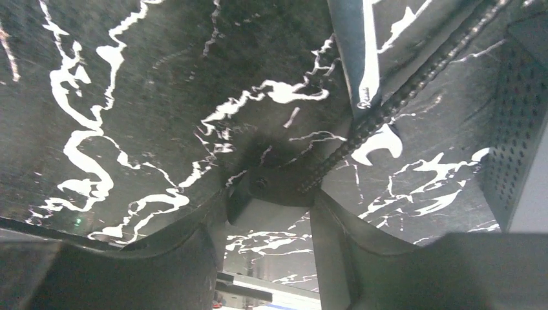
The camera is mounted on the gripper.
Which is the more distant of the spot at pixel (72, 127) and the spot at pixel (172, 168)?
Answer:
the spot at pixel (172, 168)
does the spot at pixel (80, 131) sit closer to the lens than the spot at pixel (103, 184) does
Reply YES or NO.
Answer:
YES
Need depth of the spot at pixel (172, 106) from the camera.
Answer:
4.1 inches
